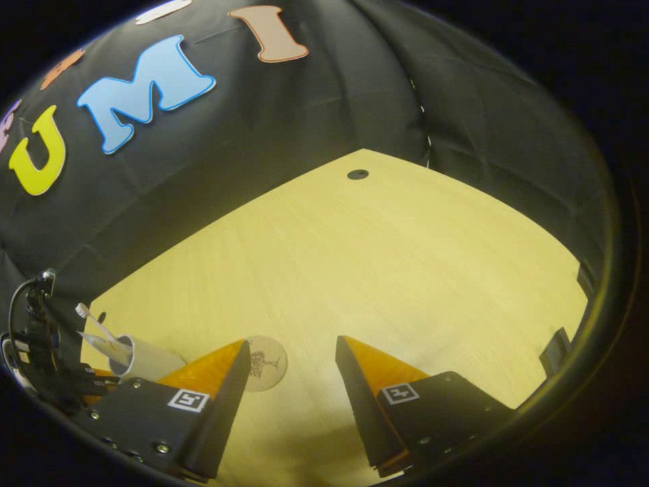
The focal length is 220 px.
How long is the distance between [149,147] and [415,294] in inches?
25.42

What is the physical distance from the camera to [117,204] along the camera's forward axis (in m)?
0.411

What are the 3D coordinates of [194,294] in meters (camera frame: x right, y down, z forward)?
(-0.248, 0.109, 0.366)

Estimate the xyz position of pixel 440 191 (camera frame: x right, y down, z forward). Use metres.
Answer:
(0.235, -0.119, 0.394)

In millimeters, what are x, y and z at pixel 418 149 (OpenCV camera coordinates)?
(342, -371, 667)

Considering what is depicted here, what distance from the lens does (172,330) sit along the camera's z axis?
30.5 cm

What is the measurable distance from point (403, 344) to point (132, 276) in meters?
0.745

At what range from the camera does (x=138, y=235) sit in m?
0.492

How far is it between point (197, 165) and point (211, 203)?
0.428 ft

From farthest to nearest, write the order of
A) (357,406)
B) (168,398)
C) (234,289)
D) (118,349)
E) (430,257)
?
(234,289), (430,257), (118,349), (357,406), (168,398)

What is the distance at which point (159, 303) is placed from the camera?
0.374 meters

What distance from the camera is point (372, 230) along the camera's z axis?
0.364 metres

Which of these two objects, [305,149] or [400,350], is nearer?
[400,350]

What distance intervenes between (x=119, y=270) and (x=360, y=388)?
82.9 centimetres

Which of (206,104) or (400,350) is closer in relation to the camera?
(400,350)

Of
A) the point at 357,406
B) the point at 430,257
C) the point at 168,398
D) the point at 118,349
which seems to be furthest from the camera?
the point at 430,257

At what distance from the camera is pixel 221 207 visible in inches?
22.55

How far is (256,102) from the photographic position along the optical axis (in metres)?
0.436

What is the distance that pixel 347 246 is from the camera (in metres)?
0.349

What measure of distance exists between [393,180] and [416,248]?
23.6 cm

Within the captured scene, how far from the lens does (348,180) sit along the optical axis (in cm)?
52.0

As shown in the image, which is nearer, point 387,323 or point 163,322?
point 387,323

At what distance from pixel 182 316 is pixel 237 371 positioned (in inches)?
12.70
